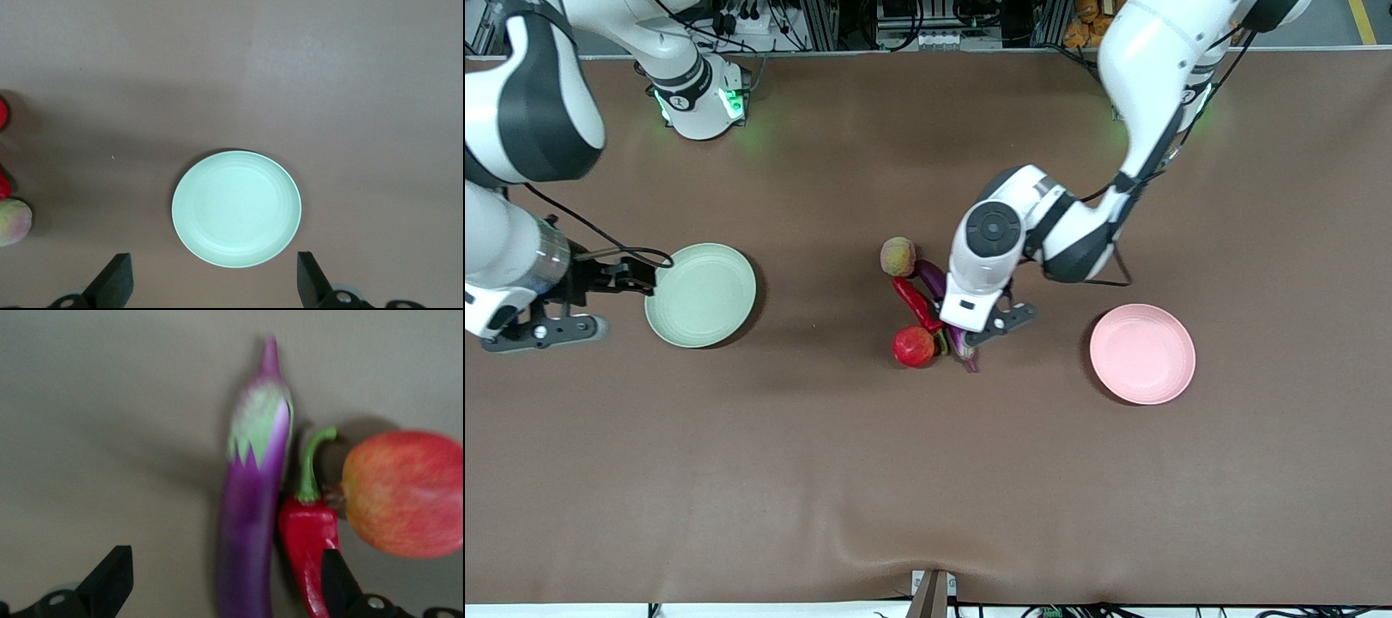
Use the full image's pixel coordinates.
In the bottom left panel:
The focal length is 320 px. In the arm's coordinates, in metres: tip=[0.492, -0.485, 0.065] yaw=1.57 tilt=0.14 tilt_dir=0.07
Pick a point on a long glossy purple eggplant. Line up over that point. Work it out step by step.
Long glossy purple eggplant: pixel (253, 518)
Spot straight below the gripper: (231, 526)
Gap right in the picture ≈ 0.015 m
Gap up in the picture ≈ 0.007 m
Picture right, in the arm's axes = (cos(yaw), sin(yaw)) = (cos(1.57), sin(1.57)) = (0.001, 1.000)
Picture up, in the arm's axes = (-sin(yaw), cos(yaw)) = (-1.000, 0.001)
Move = gap right × picture right + gap up × picture up = 0.015 × (0.001, 1.000) + 0.007 × (-1.000, 0.001) = (-0.007, 0.015) m
Target = tip + move = (0.492, -0.485) + (-0.007, 0.015) = (0.485, -0.470) m
Distance to move = √((-0.007)² + 0.015²) = 0.017 m
Lined up already (within 0.02 m)? 0.017 < 0.02, so yes
